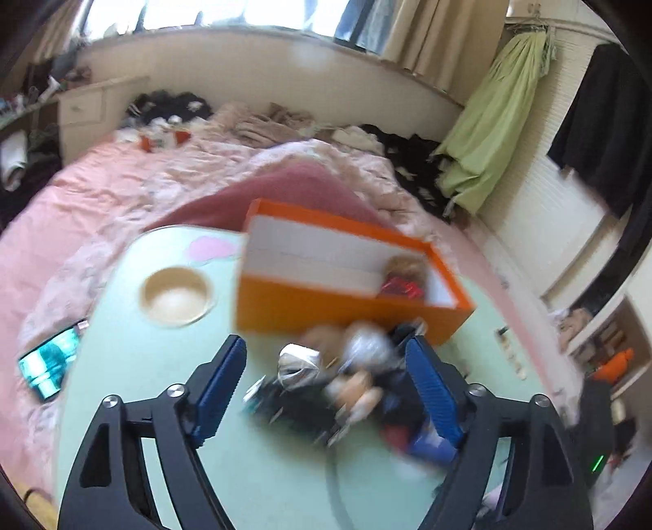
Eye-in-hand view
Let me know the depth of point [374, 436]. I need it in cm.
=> 16.5
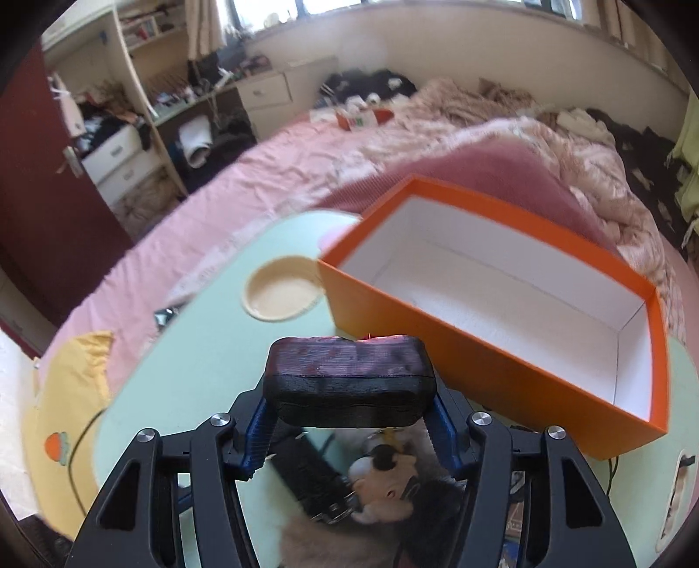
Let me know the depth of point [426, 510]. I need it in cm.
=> 9.1
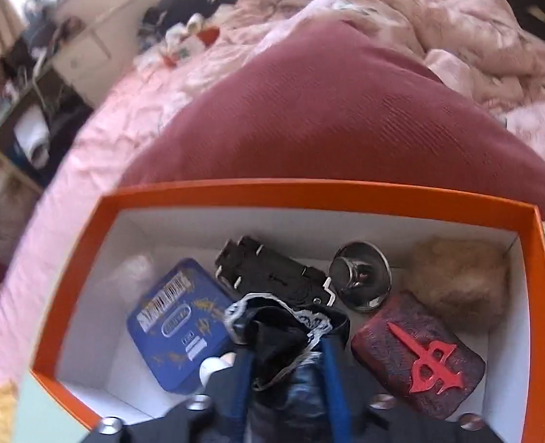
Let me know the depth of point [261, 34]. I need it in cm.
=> 63.3
